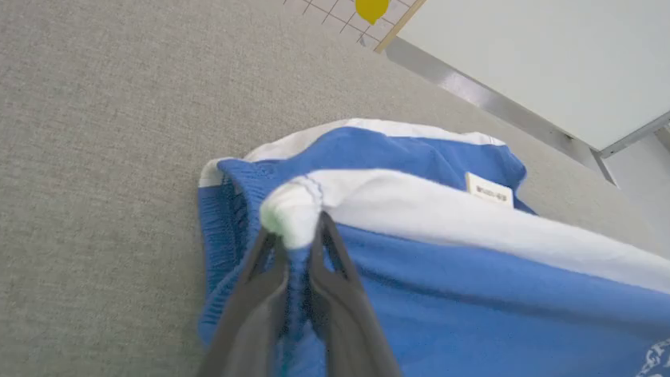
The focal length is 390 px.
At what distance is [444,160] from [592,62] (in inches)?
49.01

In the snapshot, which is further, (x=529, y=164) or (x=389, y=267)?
(x=529, y=164)

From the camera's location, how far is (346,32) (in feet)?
3.005

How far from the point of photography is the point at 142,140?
7.40 inches

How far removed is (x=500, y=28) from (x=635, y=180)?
1251 millimetres

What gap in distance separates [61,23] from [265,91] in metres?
0.124

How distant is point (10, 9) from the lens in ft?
0.598

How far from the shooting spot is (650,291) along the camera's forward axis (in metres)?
0.162

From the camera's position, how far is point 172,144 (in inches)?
7.77

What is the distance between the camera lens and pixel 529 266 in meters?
0.138

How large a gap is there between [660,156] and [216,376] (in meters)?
3.006

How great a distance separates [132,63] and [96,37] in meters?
0.025

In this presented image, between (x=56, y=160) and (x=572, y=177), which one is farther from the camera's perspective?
(x=572, y=177)

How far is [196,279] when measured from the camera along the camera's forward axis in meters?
0.171

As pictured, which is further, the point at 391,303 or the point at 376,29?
the point at 376,29

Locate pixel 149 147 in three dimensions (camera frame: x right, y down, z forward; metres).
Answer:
(-0.094, -0.021, 0.189)

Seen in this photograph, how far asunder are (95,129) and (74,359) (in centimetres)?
10.5

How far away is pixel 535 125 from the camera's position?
150.3 centimetres

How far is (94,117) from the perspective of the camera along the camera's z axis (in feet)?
0.589

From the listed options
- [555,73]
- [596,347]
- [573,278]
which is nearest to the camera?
[573,278]

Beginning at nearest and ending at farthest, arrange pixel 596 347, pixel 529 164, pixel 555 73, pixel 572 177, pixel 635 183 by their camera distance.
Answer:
1. pixel 596 347
2. pixel 529 164
3. pixel 572 177
4. pixel 555 73
5. pixel 635 183

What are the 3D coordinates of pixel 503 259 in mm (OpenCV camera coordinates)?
(54, 23, 133)

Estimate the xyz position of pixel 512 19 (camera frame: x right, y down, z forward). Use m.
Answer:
(0.479, -0.462, 1.135)
